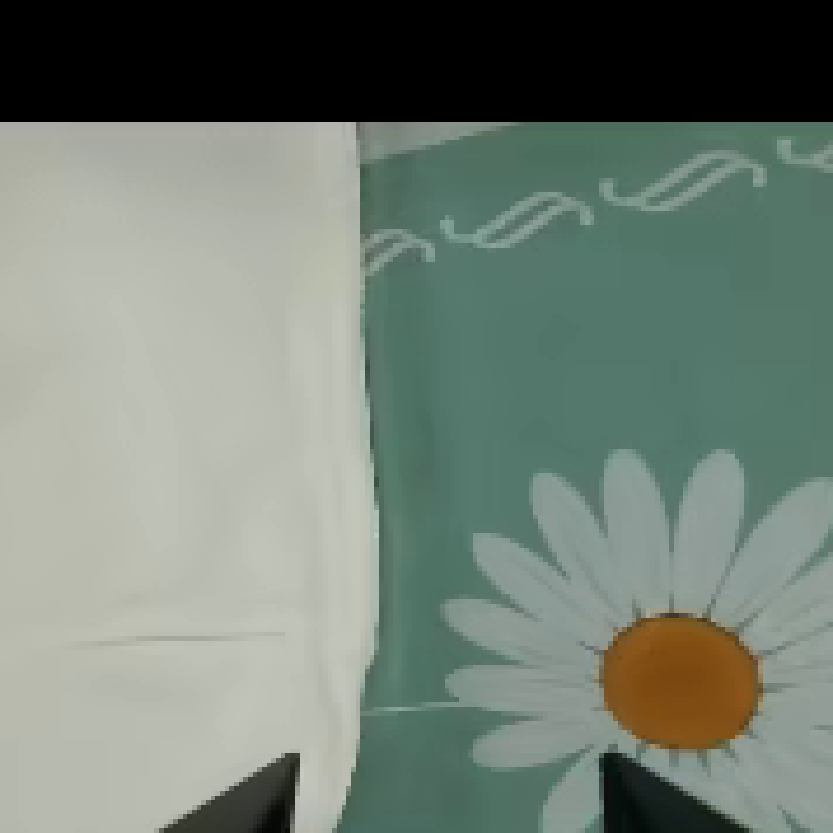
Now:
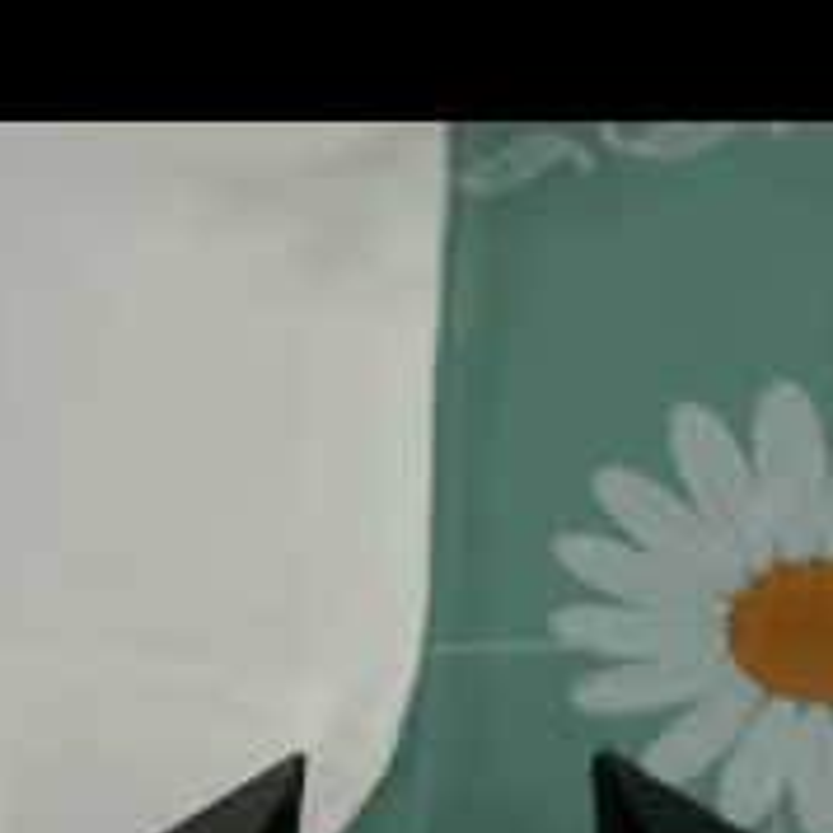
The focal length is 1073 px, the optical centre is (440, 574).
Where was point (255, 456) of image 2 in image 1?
[179, 538]
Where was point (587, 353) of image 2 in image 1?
[458, 435]
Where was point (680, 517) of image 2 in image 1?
[549, 579]
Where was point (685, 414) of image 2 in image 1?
[543, 483]
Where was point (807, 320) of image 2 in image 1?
[638, 400]
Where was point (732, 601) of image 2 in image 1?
[603, 656]
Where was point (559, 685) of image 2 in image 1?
[458, 742]
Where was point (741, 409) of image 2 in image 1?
[591, 476]
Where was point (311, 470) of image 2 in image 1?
[229, 549]
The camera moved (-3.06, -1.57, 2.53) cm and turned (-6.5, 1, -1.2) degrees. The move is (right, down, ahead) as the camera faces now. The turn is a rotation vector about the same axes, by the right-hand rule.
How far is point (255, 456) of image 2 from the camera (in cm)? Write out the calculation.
Match in image 1: (179, 538)
Lens distortion: small
Corrected for the turn = (179, 538) rotated by (6.5, -1, 1.2) degrees = (158, 409)
Disparity in x = 158 - 255 = -97 px
Pixels from centre = 158 - 440 = -282 px
Depth = (focal length * move right - pixels from centre * move ahead) / disparity = (1073 * (-3.06) - (-282) * 2.53) / (-97) = (-3283.38 - (-713.46)) / (-97) = -2569.92 / (-97) = 26.5 cm
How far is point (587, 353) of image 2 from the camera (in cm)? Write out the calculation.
Match in image 1: (458, 435)
Lens distortion: small
Corrected for the turn = (458, 435) rotated by (6.5, -1, 1.2) degrees = (444, 309)
Disparity in x = 444 - 587 = -143 px
Pixels from centre = 444 - 440 = 4 px
Depth = (focal length * move right - pixels from centre * move ahead) / disparity = (1073 * (-3.06) - 4 * 2.53) / (-143) = (-3283.38 - 10.12) / (-143) = -3293.5 / (-143) = 23.0 cm
